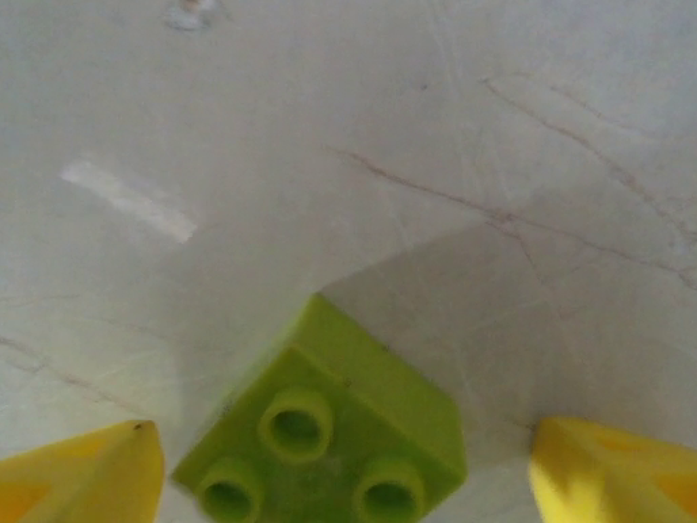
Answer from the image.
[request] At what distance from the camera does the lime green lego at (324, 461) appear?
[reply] The depth is 75 mm.
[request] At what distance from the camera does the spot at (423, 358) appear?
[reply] The depth is 90 mm.
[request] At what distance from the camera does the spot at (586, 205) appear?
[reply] The depth is 79 mm.
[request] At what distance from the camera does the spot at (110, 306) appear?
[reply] The depth is 94 mm.
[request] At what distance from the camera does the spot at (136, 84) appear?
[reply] The depth is 81 mm.
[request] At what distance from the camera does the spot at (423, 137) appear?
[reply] The depth is 79 mm.
